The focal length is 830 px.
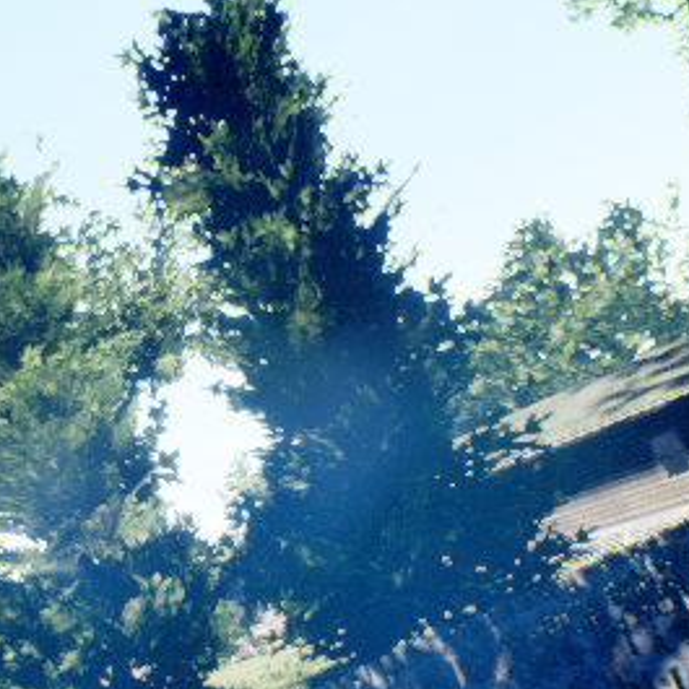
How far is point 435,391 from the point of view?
13.0m

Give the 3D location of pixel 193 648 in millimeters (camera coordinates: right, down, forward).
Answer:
(-2880, 5831, 15213)

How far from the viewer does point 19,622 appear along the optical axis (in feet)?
43.3

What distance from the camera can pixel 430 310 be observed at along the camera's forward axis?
12708 millimetres

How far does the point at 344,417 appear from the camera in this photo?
38.9ft

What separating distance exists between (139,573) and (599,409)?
67.8 ft

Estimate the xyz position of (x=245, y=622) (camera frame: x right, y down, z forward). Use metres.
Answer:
(-2.04, 5.74, 16.61)

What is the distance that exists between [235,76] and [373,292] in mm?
4135

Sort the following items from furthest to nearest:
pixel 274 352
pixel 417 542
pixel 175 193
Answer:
1. pixel 175 193
2. pixel 274 352
3. pixel 417 542

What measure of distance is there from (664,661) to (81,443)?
1247 cm

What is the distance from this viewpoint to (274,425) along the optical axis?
13.8 m

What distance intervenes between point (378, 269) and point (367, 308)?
58 cm

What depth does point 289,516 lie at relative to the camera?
11968 mm

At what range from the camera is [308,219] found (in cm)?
1288

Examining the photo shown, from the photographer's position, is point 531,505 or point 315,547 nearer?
point 315,547

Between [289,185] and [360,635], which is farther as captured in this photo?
[289,185]

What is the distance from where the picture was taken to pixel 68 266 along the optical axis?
59.1 ft

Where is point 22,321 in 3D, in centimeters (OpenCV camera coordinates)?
(-670, -53, 1656)

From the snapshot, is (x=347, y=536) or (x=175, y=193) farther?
(x=175, y=193)

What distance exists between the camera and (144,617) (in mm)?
14087

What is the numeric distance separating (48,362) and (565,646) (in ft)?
40.9

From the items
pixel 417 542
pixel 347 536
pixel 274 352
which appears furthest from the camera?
pixel 274 352

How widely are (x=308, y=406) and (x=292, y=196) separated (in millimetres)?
3074
